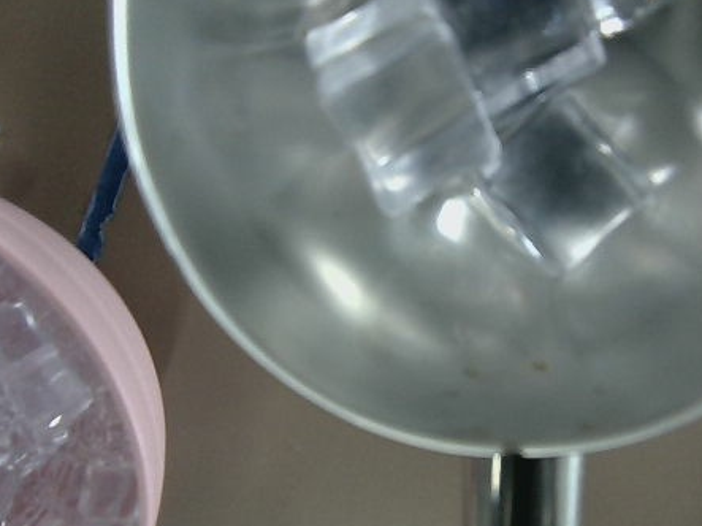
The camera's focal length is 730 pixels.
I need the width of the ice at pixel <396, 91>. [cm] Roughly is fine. About 3 cm, judging by the image.
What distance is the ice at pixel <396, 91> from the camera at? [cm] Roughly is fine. Close to 14 cm.
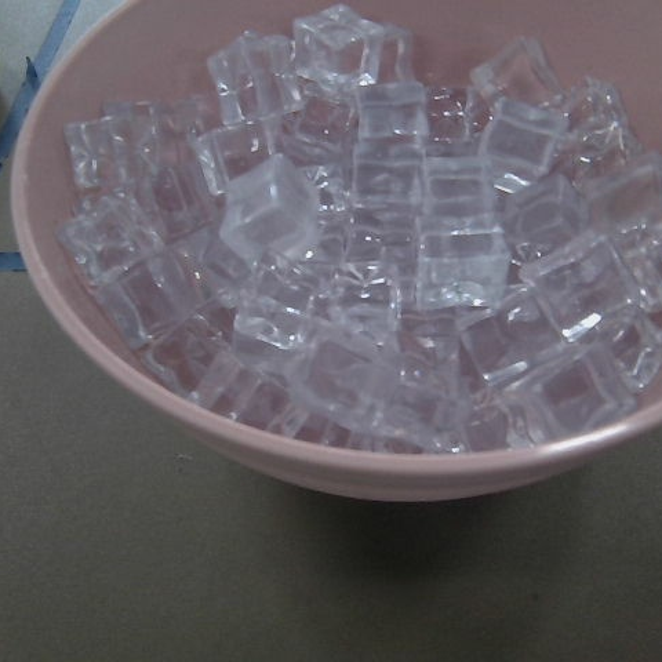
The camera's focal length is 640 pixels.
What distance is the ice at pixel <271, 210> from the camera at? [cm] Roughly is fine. Close to 17 cm.
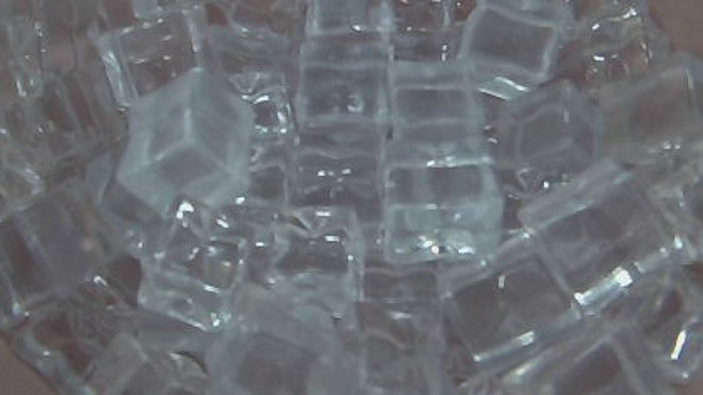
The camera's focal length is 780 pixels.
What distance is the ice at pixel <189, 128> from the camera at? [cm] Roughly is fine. Close to 16 cm.
